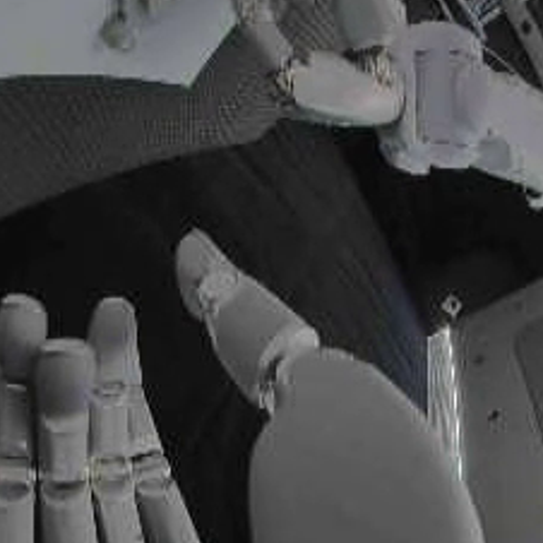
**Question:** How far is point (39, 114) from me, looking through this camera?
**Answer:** About 21.4 cm.

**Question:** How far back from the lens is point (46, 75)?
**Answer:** About 19.4 cm.

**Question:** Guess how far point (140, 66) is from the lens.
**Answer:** About 27.1 cm.

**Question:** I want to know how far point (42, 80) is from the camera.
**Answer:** About 19.4 cm.

